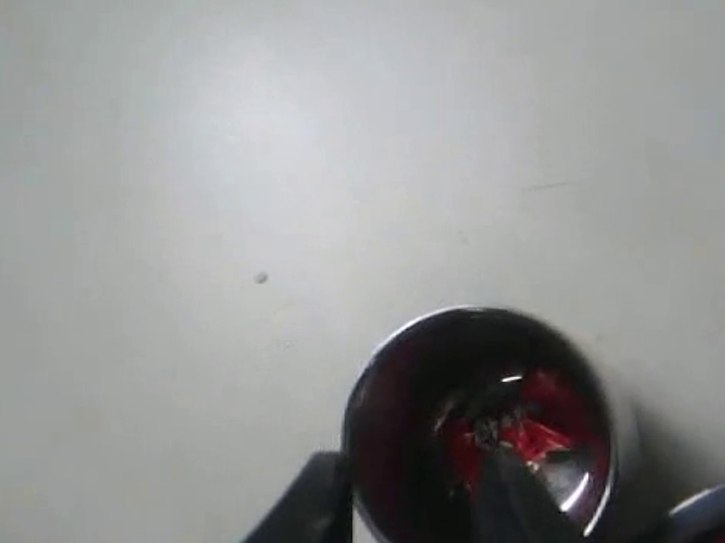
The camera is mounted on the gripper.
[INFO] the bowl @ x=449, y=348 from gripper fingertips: 90 millimetres.
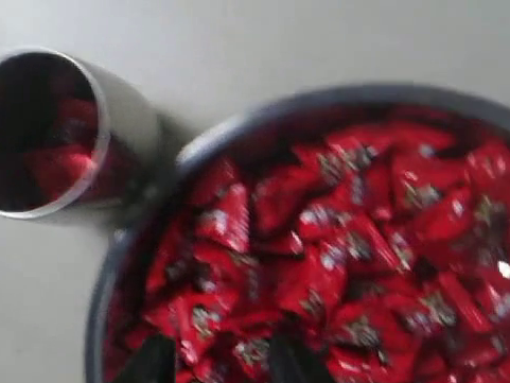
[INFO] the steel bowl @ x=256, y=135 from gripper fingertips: 127 millimetres.
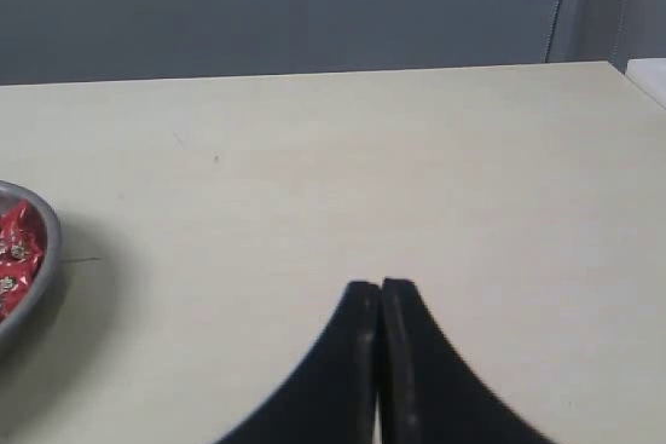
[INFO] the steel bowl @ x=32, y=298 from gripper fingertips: 289 millimetres.
